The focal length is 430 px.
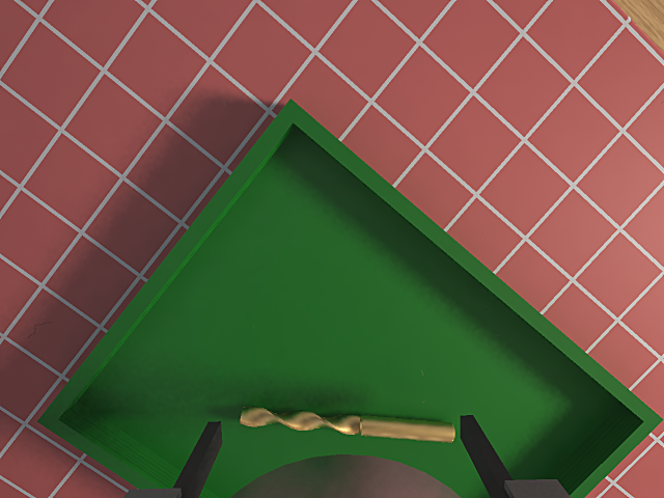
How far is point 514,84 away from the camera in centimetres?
16.6

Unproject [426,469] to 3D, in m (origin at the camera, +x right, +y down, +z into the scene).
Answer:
(0.042, 0.097, 0.191)

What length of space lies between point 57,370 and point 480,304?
17.8 cm

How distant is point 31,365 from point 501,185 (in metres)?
0.206

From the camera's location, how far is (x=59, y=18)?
15.7 cm

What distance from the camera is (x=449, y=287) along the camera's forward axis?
0.579 ft

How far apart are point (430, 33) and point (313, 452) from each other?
6.95 inches

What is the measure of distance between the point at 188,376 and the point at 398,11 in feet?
0.541

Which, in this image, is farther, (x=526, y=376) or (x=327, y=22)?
(x=526, y=376)

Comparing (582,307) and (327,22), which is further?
(582,307)

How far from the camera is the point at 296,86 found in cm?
16.4

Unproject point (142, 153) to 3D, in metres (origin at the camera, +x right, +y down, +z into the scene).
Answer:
(-0.073, -0.037, 0.166)

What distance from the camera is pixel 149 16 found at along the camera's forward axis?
0.518ft

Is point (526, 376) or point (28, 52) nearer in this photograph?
point (28, 52)

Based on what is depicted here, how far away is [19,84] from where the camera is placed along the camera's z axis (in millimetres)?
160

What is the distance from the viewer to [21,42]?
0.158m

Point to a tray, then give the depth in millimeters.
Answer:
(336,340), 179 millimeters

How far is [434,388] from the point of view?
184 millimetres
